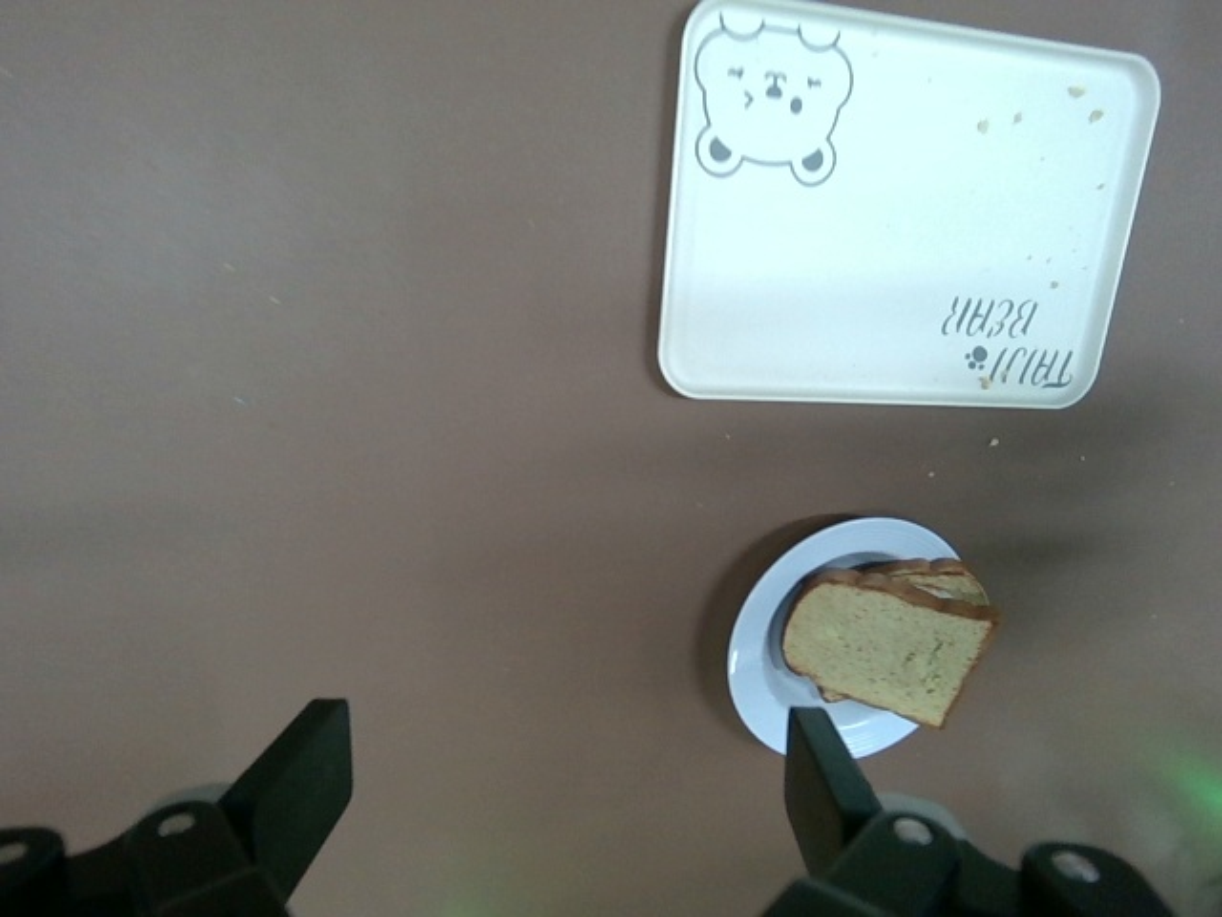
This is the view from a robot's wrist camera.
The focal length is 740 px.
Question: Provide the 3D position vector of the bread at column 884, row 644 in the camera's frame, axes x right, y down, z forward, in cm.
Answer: (20.7, 13.8, 57.0)

